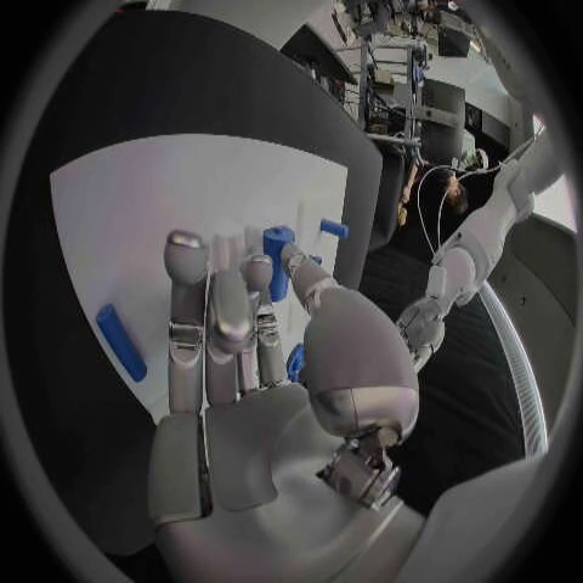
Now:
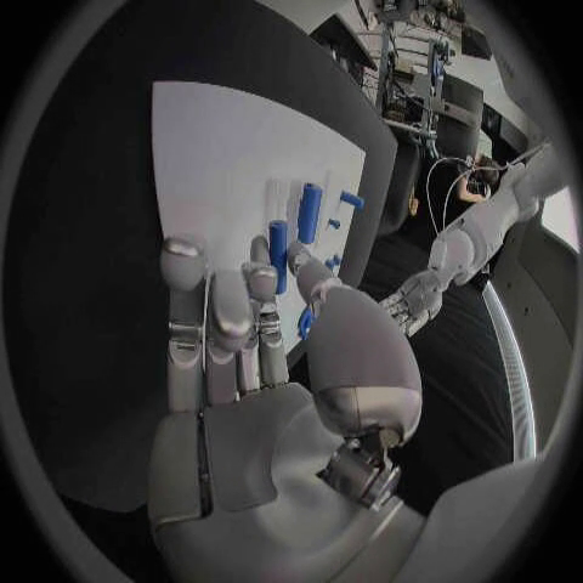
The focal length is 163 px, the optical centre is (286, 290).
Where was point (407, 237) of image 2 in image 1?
[398, 247]
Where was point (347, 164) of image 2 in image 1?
[328, 187]
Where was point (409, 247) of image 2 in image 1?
[401, 257]
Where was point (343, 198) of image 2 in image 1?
[324, 228]
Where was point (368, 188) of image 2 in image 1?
[353, 210]
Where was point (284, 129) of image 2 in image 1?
[238, 160]
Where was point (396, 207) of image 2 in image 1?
[385, 220]
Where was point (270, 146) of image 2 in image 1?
[218, 186]
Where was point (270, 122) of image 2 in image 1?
[216, 155]
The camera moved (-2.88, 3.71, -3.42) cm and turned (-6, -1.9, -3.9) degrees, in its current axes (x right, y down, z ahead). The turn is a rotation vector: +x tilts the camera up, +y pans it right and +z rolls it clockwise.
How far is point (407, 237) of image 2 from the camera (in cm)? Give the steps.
Same point in image 1: (398, 247)
Lens distortion: too large to triangulate
Depth by eye ≈ 237.3 cm
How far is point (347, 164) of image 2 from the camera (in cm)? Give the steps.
Same point in image 1: (328, 187)
Lens distortion: too large to triangulate
Depth by eye ≈ 26.3 cm
